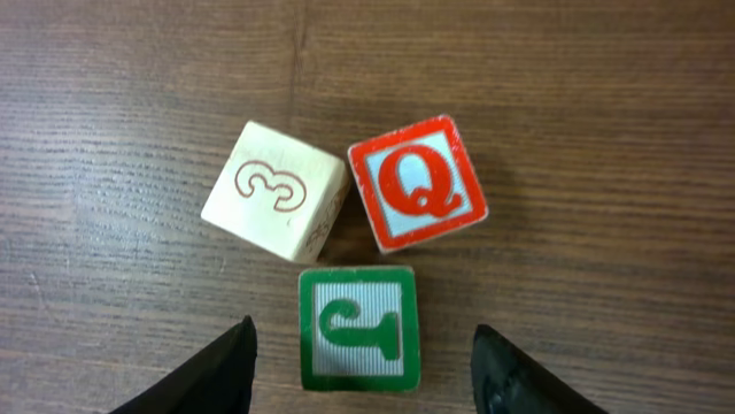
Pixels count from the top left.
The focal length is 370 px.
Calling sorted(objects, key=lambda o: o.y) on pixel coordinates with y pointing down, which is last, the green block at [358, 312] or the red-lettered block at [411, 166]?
The green block.
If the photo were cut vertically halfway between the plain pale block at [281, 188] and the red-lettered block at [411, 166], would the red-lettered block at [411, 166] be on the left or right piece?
Right.
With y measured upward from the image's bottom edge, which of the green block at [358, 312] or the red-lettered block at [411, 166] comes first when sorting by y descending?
The red-lettered block.
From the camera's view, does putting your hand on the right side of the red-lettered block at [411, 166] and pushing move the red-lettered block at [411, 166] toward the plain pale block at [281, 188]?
Yes.
